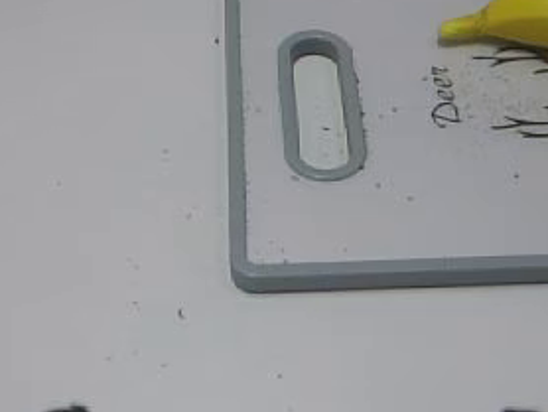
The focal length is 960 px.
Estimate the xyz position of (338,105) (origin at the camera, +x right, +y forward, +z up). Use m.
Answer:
(0.033, 0.498, 0.052)

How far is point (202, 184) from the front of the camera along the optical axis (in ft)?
1.530

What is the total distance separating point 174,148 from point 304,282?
0.107 m

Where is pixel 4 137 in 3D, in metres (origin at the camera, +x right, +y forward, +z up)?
(-0.136, 0.489, 0.035)

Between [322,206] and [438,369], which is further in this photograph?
[322,206]

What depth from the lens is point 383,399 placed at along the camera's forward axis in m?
0.389

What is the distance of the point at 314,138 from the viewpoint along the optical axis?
1.581 feet

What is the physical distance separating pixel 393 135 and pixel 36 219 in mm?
178

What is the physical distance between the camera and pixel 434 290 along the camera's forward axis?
0.425 m

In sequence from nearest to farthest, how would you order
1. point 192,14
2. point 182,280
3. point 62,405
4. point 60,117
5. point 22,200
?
point 62,405 → point 182,280 → point 22,200 → point 60,117 → point 192,14

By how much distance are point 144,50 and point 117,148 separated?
0.248 ft

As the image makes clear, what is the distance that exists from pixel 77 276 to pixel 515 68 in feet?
0.824

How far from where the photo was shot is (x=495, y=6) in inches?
20.21

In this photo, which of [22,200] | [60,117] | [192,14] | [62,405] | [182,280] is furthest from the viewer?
[192,14]

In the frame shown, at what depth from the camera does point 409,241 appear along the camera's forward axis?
434mm

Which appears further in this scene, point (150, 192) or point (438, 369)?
point (150, 192)

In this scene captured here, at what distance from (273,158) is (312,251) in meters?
0.061

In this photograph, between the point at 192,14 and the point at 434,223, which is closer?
the point at 434,223

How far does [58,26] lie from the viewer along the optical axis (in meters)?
0.546

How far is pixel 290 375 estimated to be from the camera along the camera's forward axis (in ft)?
1.299

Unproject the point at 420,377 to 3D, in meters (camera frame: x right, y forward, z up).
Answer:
(0.060, 0.396, -0.071)

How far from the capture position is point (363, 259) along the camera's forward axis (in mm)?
427

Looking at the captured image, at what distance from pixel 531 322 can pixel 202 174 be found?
0.169m
